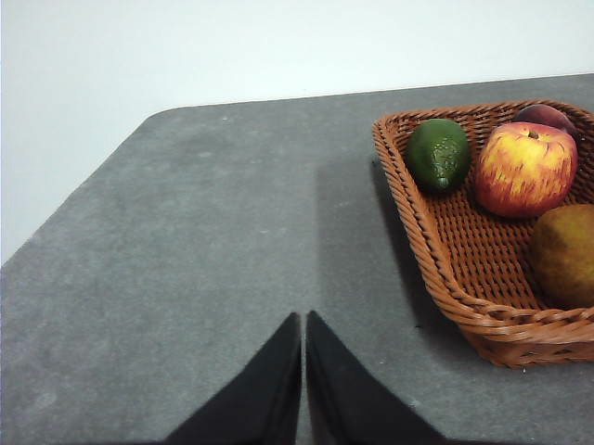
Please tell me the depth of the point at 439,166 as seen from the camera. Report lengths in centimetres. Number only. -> 35.2
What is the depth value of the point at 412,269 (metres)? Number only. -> 0.317
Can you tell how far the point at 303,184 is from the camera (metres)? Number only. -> 0.448
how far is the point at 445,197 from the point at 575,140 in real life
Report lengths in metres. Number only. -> 0.116
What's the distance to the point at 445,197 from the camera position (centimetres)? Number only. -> 37.4
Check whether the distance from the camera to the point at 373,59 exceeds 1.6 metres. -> No
